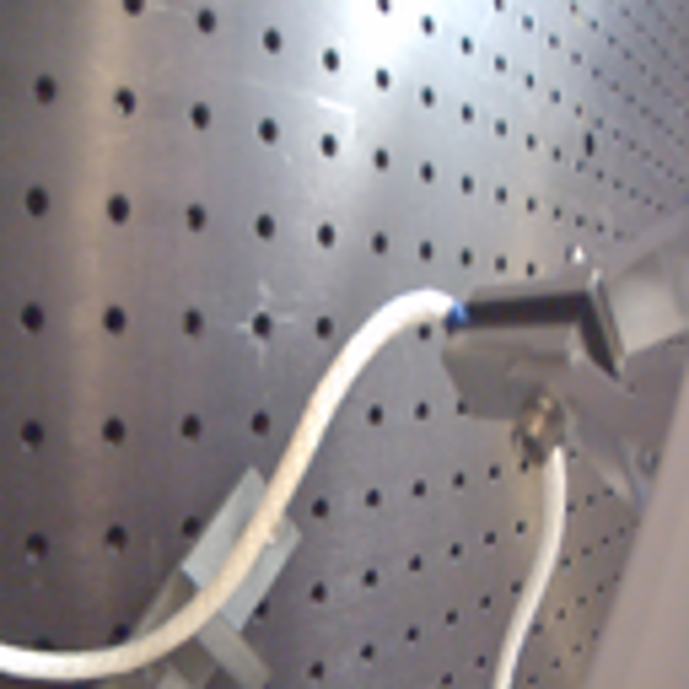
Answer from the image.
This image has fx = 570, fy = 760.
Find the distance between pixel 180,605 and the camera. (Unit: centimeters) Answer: approximately 16.5 cm
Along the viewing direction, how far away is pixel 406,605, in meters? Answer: approximately 0.231 m
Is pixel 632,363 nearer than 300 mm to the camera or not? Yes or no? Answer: no
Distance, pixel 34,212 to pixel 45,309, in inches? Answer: approximately 1.2 in
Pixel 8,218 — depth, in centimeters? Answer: approximately 13.6 cm
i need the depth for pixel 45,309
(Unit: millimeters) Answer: approximately 144 mm
